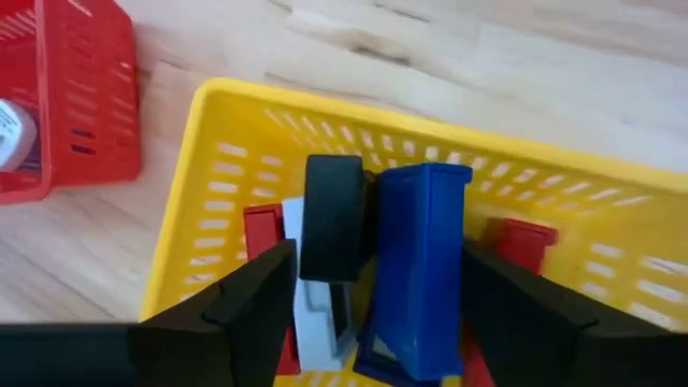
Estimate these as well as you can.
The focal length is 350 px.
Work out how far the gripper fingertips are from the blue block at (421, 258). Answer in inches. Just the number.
0.7
